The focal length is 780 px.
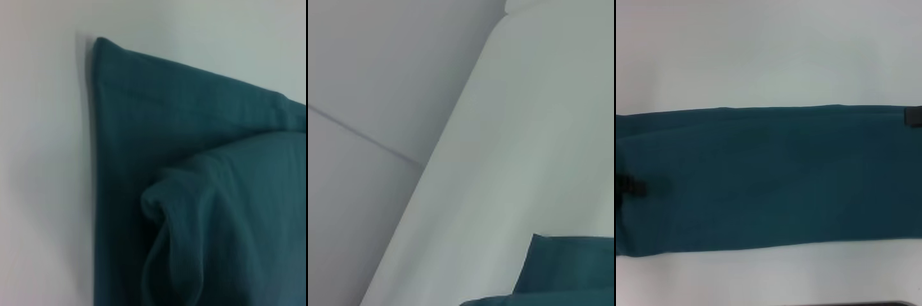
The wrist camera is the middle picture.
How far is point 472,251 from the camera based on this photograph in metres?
0.749

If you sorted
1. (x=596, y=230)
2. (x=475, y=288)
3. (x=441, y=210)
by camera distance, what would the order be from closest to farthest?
(x=596, y=230) → (x=475, y=288) → (x=441, y=210)

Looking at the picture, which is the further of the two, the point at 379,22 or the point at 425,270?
the point at 379,22

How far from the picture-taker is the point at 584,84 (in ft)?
2.257

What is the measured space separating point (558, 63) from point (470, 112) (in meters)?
0.217

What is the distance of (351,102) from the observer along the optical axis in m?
1.104

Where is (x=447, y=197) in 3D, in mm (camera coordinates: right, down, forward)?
(-16, 51, 899)

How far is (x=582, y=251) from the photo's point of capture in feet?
1.797

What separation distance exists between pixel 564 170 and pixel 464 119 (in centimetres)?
35.4

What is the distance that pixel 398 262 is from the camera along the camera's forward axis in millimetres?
954

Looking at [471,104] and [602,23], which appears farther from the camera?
[471,104]

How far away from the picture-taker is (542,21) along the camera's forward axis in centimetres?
87.5

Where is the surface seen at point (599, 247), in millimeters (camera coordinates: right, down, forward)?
(96, 65, 531)

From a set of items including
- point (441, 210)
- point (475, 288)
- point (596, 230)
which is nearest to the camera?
point (596, 230)

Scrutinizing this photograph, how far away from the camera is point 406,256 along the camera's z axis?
36.90 inches

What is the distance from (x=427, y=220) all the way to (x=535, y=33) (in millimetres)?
252

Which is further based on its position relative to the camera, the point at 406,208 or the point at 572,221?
the point at 406,208

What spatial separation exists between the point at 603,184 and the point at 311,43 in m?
0.614

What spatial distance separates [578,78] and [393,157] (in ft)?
1.545

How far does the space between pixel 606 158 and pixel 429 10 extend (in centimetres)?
58.5

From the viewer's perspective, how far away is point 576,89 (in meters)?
0.702

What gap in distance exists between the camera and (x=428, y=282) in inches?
32.50

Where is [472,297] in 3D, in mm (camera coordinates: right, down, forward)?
(11, 130, 696)
